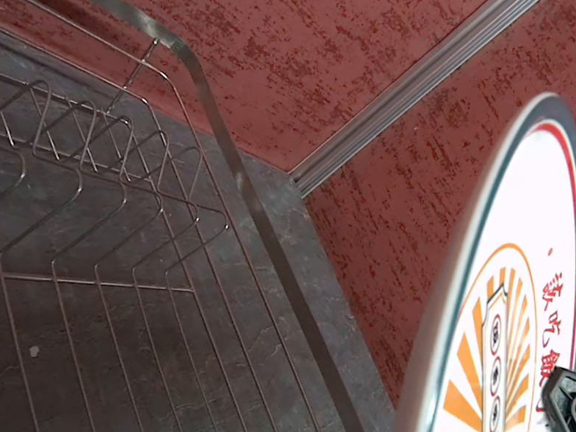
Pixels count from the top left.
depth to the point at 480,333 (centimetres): 12.6
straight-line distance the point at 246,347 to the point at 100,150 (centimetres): 21.2
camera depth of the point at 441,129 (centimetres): 75.7
